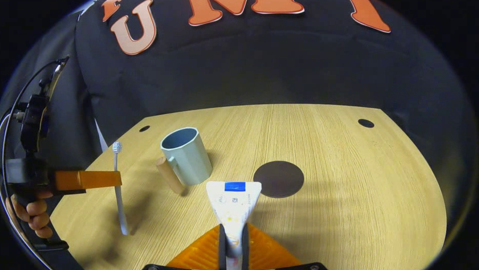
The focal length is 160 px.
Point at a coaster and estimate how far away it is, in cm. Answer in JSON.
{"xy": [278, 178], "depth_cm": 29.2}
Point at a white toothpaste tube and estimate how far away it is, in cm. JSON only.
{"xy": [234, 201], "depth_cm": 14.2}
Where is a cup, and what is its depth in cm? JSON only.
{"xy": [187, 154], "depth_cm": 28.2}
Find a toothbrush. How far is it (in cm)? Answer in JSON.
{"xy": [121, 216], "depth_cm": 23.8}
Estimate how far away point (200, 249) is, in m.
0.097
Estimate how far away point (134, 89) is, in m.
0.591
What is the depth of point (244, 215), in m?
0.133
